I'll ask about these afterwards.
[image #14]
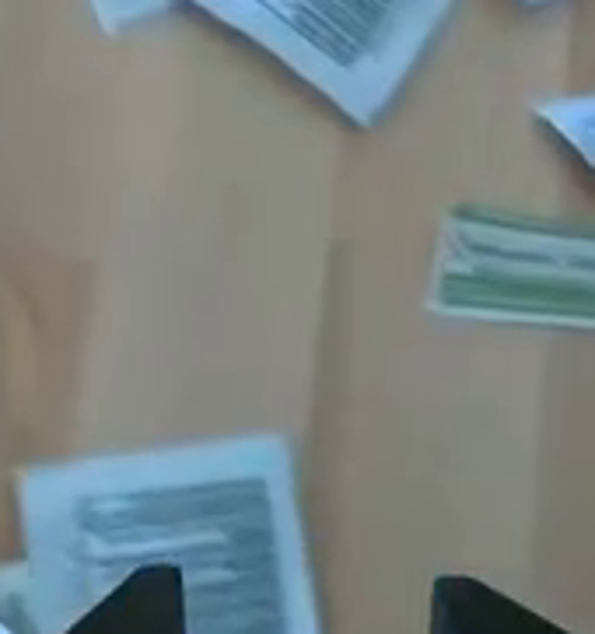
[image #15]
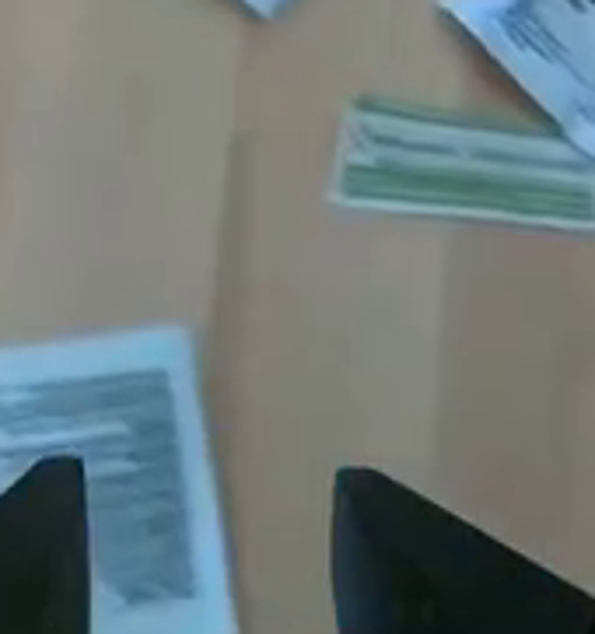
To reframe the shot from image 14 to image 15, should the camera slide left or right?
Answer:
Right.
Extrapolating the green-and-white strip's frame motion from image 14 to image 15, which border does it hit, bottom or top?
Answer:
Top.
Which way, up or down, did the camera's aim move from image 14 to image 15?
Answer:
Down.
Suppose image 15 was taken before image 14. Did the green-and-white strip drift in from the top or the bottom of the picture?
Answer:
The top.
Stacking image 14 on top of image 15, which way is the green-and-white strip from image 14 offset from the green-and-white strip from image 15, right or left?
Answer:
Right.
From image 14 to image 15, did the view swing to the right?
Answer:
Yes.
